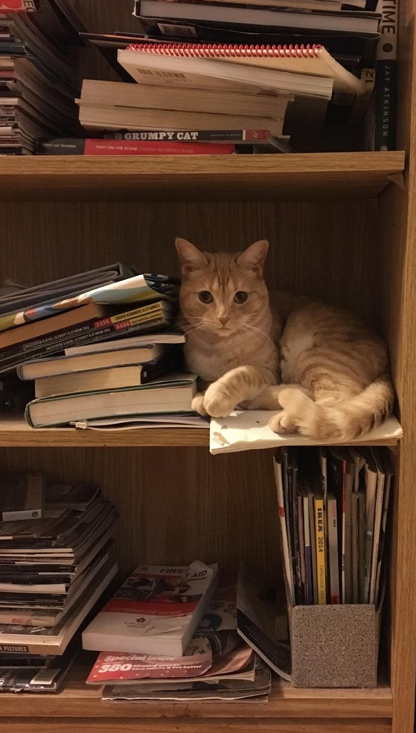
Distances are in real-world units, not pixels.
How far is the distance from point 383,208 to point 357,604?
708 mm

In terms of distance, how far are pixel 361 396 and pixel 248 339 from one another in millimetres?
285

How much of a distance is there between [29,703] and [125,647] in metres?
0.18

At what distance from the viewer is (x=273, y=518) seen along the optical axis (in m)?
1.28

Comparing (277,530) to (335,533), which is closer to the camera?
(335,533)

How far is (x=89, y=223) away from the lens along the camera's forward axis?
1245 mm

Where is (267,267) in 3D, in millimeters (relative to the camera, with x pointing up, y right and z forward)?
(211, 128, 1259)

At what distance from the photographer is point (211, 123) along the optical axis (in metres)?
0.95

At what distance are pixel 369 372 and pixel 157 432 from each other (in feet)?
1.20

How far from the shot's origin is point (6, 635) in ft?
3.32

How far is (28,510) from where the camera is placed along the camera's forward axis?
1129 mm

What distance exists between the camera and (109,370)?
953 millimetres

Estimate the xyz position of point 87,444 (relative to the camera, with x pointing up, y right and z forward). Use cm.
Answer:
(-12, -19, 93)

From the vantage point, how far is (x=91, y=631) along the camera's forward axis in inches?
40.2

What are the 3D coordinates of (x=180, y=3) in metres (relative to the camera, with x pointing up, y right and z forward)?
(0.54, -0.04, 0.88)

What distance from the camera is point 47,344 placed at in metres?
0.95

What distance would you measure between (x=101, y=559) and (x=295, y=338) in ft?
1.95

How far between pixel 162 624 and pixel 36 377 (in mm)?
490

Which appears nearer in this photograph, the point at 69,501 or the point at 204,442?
the point at 204,442

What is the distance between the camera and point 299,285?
1251 millimetres
